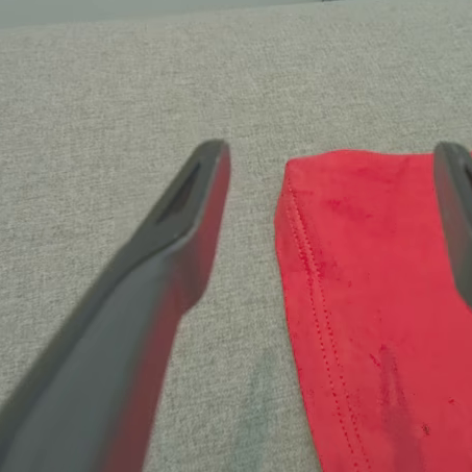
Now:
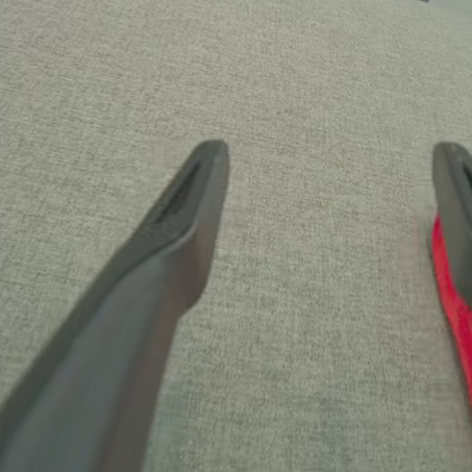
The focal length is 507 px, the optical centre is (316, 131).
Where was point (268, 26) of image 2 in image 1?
[257, 187]
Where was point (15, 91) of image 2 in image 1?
hidden
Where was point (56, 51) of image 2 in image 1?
hidden
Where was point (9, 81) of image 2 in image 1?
hidden
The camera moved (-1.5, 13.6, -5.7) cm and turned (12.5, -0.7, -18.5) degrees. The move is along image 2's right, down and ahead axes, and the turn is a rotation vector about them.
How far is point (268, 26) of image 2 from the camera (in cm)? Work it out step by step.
Match in image 1: (257, 187)
Lens distortion: small
Without the rotation = (257, 187) rotated by (-12.5, 0.7, 18.5) degrees = (227, 279)
Disparity in y = 279 - 26 = 253 px
Pixels from centre = 279 - 131 = 148 px
Depth = (focal length * move down - pixels from centre * move ahead) / disparity = (507 * 13.6 - 148 * (-5.7)) / 253 = (6895.2 - (-843.6)) / 253 = 7738.8 / 253 = 30.6 cm
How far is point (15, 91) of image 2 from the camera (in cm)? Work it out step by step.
Match in image 1: hidden, so can't triangulate
Estimated depth ≈ 21.0 cm
